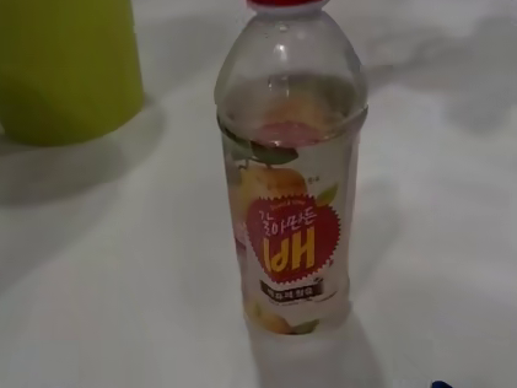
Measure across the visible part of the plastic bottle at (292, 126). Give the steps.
True size ≈ 6.2 cm
Endpoints: (222, 136), (365, 116)
Size in the image = √((365 − 222)² + (136 − 116)²) = 144 px
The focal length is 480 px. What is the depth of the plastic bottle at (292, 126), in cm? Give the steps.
Distance from the camera = focal length × true size ÷ size in the image = 480 × 6.2 ÷ 144 = 20.7 cm
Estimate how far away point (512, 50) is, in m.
0.555
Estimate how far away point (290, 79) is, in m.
0.188
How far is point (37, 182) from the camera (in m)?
0.441
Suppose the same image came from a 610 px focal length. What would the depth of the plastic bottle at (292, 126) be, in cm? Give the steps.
Distance from the camera = focal length × true size ÷ size in the image = 610 × 6.2 ÷ 144 = 26.3 cm
